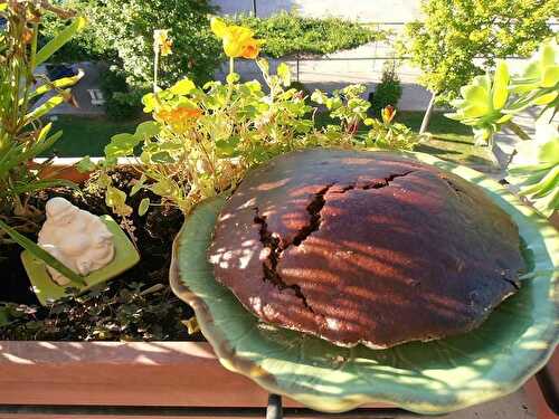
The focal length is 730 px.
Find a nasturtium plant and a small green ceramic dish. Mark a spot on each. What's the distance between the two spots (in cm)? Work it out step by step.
Nasturtium plant: pixel (225, 127), depth ≈ 74.3 cm
Small green ceramic dish: pixel (93, 278), depth ≈ 71.4 cm
Difference in the image plane ≈ 19.7 cm
Depth difference = 74.3 - 71.4 = 2.9 cm
Distance = √(difference in the image plane² + depth difference²) = √(19.7² + 2.9²) = 19.9 cm
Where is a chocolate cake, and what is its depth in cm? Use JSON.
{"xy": [365, 247], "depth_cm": 56.6}
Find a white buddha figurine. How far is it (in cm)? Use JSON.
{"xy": [75, 239], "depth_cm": 69.7}
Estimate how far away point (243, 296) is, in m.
0.583
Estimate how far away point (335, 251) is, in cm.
56.9
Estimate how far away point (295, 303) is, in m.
0.562
